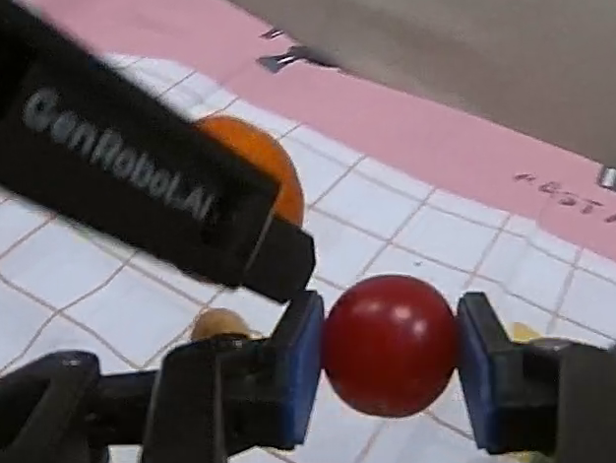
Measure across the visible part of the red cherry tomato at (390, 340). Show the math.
True size: about 2.7 cm
Opposite edges: (390, 275), (390, 417)
Apparent size = 417 - 275 = 142 px
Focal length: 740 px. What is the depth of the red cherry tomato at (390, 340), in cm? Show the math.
Distance = focal length * true size / apparent size = 740 * 2.7 / 142 = 14.1 cm
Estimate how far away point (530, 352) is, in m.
0.10
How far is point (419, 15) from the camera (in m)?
0.57
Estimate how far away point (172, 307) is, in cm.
32.0
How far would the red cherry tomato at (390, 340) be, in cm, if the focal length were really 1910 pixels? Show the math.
Distance = focal length * true size / apparent size = 1910 * 2.7 / 142 = 36.3 cm
